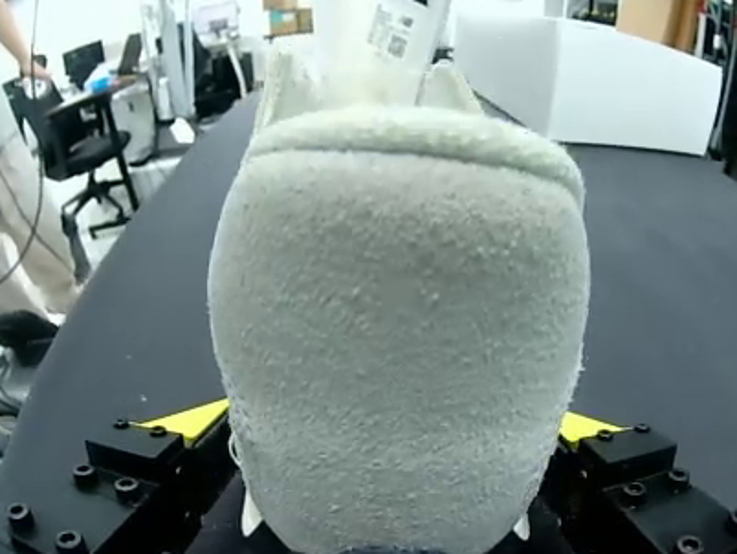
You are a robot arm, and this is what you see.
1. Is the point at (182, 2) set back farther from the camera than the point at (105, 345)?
Yep.
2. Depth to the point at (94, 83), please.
Roughly 131.3 cm.
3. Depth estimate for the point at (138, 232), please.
Roughly 25.5 cm.
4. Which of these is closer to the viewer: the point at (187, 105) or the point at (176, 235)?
The point at (176, 235).
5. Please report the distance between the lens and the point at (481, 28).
Roughly 48.6 cm.
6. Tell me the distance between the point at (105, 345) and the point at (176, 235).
Roughly 10.3 cm.
